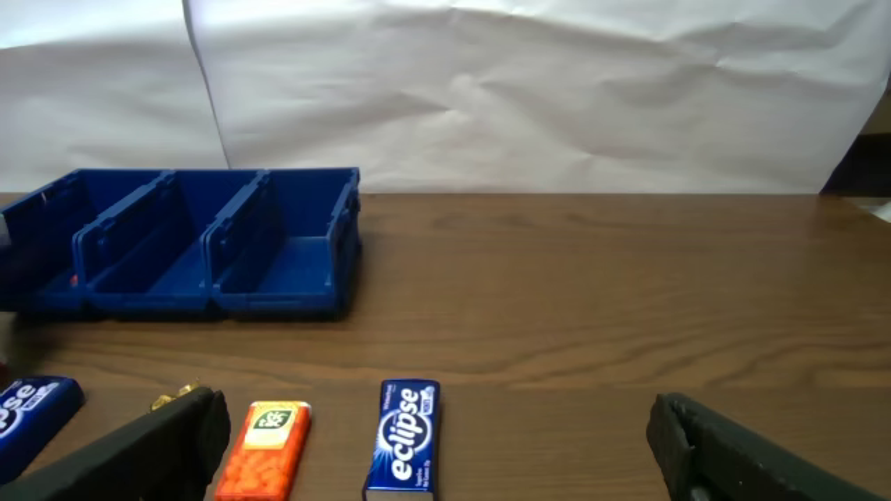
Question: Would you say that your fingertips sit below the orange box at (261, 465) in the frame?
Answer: No.

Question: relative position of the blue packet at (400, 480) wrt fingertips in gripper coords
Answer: 24 millimetres to the left, 144 millimetres down and 80 millimetres forward.

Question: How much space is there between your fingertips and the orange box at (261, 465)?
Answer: Estimated at 205 millimetres.

